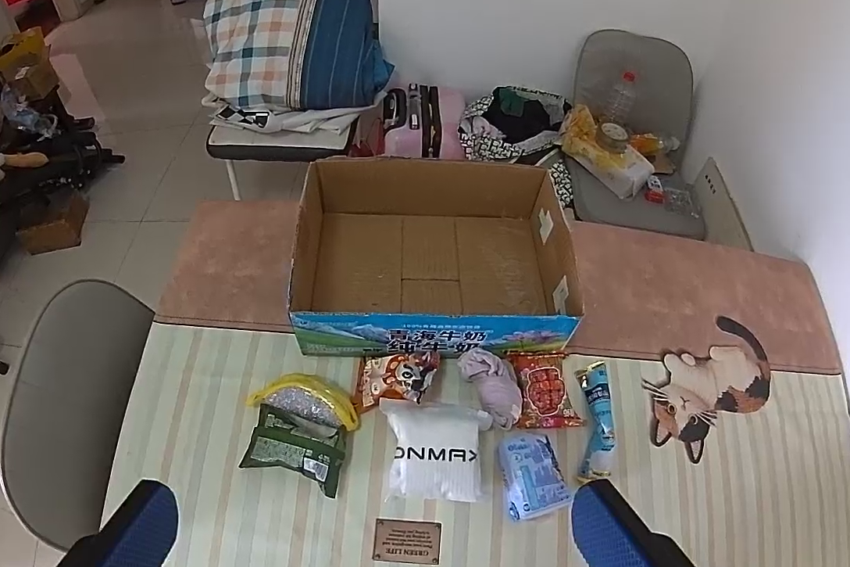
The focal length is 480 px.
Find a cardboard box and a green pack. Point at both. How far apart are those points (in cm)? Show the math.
Cardboard box: at (450, 256), depth ≈ 63.0 cm
Green pack: at (285, 439), depth ≈ 48.1 cm
Offset in the image plane ≈ 28.8 cm
Depth offset = 63.0 − 48.1 = 14.9 cm
Total distance = √(offset in the image plane² + depth offset²) = √(28.8² + 14.9²) = 32.4 cm
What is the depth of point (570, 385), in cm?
55.0
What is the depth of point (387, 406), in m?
0.506
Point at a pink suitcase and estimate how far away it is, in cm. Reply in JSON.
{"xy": [419, 118], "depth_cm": 109.7}
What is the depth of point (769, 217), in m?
0.766
